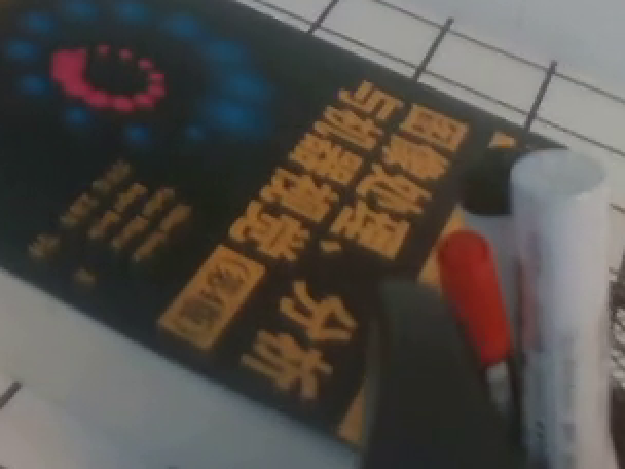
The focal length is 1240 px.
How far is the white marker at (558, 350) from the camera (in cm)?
21.4
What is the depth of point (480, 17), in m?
0.558
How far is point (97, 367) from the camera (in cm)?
31.5
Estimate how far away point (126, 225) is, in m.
0.343
